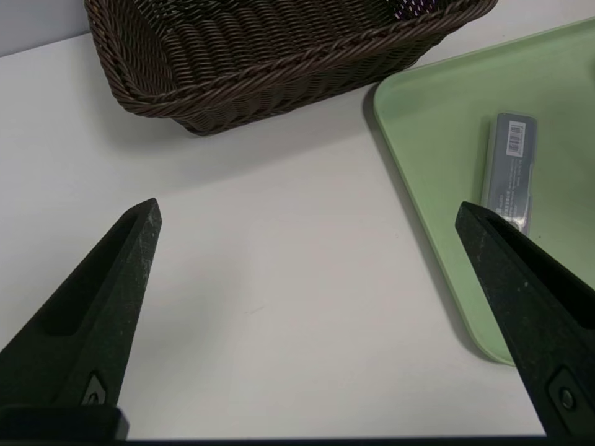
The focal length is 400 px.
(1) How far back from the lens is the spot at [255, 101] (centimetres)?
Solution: 33.5 centimetres
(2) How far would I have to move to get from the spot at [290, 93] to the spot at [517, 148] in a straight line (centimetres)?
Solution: 19.7 centimetres
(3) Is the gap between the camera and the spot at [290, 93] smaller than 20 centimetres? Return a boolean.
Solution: False
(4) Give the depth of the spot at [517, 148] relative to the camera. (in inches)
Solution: 13.5 inches
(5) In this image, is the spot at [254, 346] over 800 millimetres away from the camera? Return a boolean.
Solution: False
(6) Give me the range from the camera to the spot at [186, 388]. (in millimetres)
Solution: 303 millimetres
